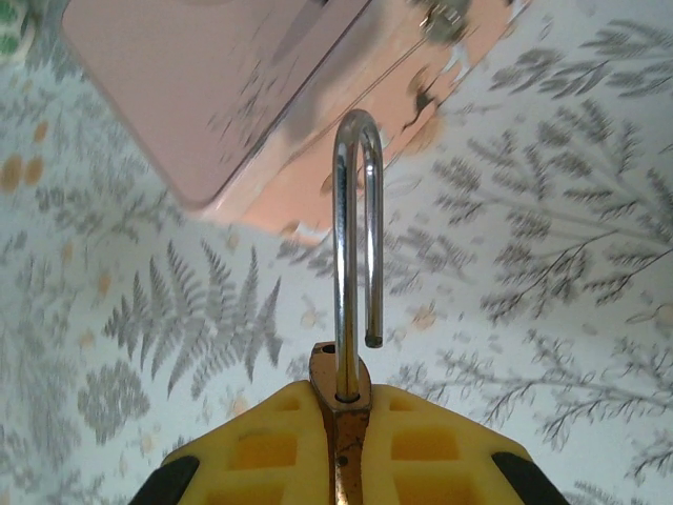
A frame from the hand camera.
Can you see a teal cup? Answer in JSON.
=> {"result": false}
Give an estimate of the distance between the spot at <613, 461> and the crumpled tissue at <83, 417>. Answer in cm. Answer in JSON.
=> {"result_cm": null}
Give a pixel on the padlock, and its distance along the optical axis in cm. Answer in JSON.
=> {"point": [342, 263], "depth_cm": 7.8}
